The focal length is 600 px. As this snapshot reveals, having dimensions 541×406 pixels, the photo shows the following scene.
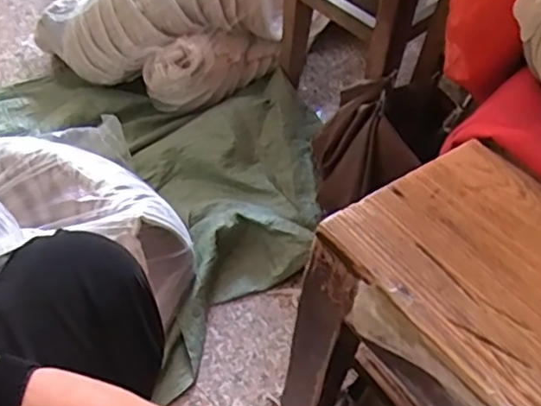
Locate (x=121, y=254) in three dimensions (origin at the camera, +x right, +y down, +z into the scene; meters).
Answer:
(-0.116, 0.040, 0.463)

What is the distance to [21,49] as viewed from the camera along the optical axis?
1.183 meters

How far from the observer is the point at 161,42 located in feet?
3.343

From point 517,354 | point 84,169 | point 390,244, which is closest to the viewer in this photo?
point 517,354

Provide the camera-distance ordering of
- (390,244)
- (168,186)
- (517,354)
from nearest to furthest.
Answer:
1. (517,354)
2. (390,244)
3. (168,186)

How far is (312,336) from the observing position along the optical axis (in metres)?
0.553

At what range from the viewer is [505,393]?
1.158 feet

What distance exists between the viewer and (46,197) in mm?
789

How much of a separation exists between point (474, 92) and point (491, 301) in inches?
10.57

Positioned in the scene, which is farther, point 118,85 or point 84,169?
point 118,85

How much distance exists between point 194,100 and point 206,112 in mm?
34

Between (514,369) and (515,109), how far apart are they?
226 millimetres

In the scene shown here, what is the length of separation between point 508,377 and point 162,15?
33.26 inches

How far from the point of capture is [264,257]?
3.012 feet

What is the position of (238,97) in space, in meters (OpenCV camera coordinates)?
(-0.059, -0.194, 1.106)

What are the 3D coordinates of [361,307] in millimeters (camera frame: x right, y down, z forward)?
(60, 69, 403)

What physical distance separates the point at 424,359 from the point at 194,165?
70.1 centimetres

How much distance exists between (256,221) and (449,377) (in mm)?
572

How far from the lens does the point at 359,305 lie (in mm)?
403

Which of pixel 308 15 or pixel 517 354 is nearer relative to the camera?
pixel 517 354

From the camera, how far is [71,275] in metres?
0.422

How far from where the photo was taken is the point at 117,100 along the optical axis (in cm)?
109.9

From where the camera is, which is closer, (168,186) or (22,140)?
(22,140)
